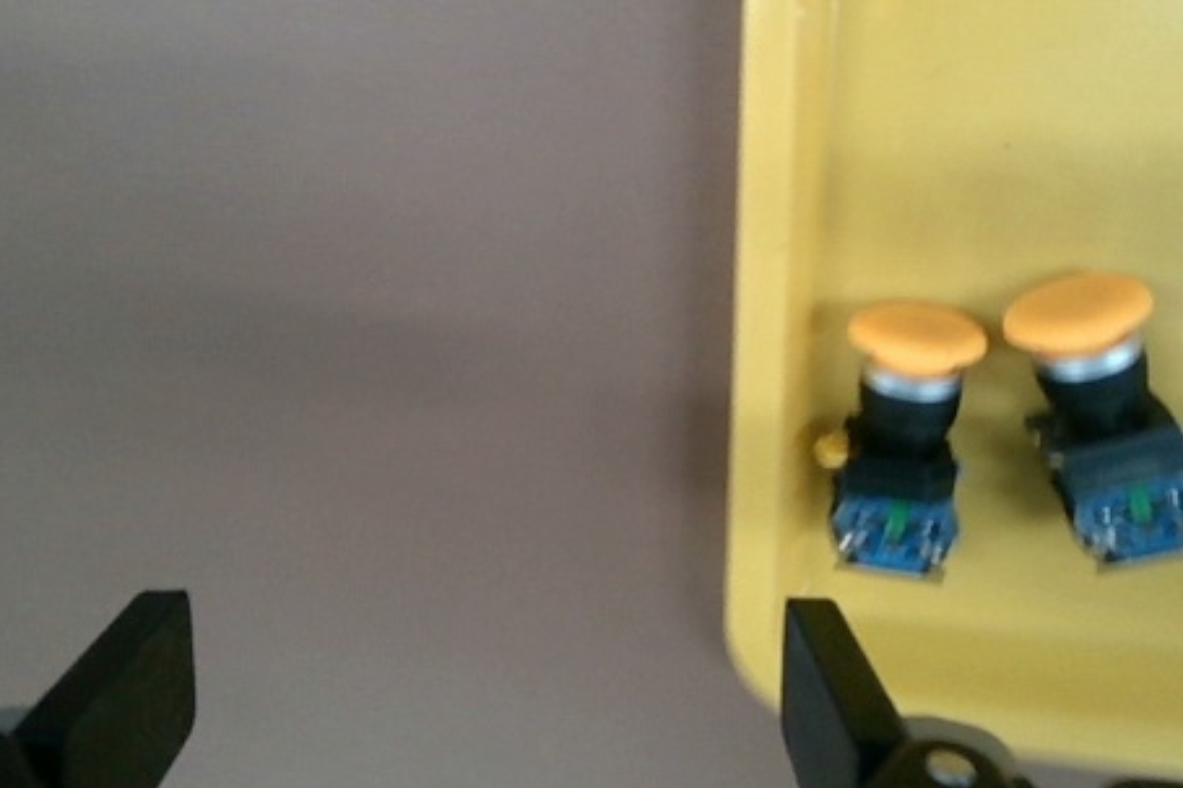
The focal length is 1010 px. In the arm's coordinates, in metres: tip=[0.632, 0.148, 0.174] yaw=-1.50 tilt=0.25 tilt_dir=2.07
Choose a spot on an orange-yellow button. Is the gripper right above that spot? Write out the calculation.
Orange-yellow button: pixel (1072, 315)
Spot straight below the gripper: (644, 321)
Gap right in the picture ≈ 0.124 m
Gap up in the picture ≈ 0.015 m
Picture right, in the arm's axes = (cos(yaw), sin(yaw)) = (cos(-1.50), sin(-1.50)) = (0.071, -0.997)
Picture up, in the arm's axes = (-sin(yaw), cos(yaw)) = (0.997, 0.071)
Move = gap right · picture right + gap up · picture up = 0.124 · (0.071, -0.997) + 0.015 · (0.997, 0.071) = (0.024, -0.123) m
New position = tip + move = (0.632, 0.148) + (0.024, -0.123) = (0.656, 0.025) m
Distance to move = √(0.024² + (-0.123)²) = 0.125 m
Lined up (within 0.02 m)? 0.125 ≥ 0.02, so no
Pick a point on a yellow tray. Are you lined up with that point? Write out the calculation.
Yellow tray: pixel (1038, 61)
Spot straight below the gripper: (644, 321)
Gap right in the picture ≈ 0.113 m
Gap up in the picture ≈ 0.085 m
Picture right, in the arm's axes = (cos(yaw), sin(yaw)) = (cos(-1.50), sin(-1.50)) = (0.071, -0.997)
Picture up, in the arm's axes = (-sin(yaw), cos(yaw)) = (0.997, 0.071)
Move = gap right · picture right + gap up · picture up = 0.113 · (0.071, -0.997) + 0.085 · (0.997, 0.071) = (0.093, -0.107) m
New position = tip + move = (0.632, 0.148) + (0.093, -0.107) = (0.725, 0.041) m
Distance to move = √(0.093² + (-0.107)²) = 0.142 m
Lined up (within 0.02 m)? 0.142 ≥ 0.02, so no
